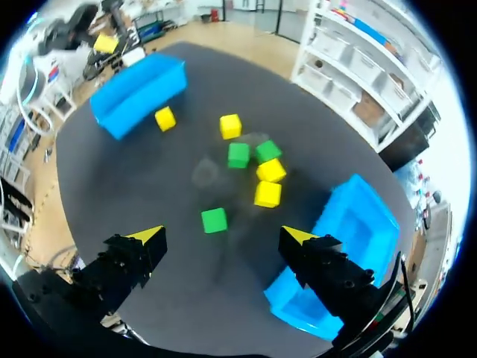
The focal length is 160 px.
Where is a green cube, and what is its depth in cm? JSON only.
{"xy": [214, 219], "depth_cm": 20.1}
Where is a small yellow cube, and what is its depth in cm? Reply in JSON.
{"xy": [165, 115], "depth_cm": 27.5}
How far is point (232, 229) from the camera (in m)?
0.225
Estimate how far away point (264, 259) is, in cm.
20.5
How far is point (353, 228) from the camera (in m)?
0.207
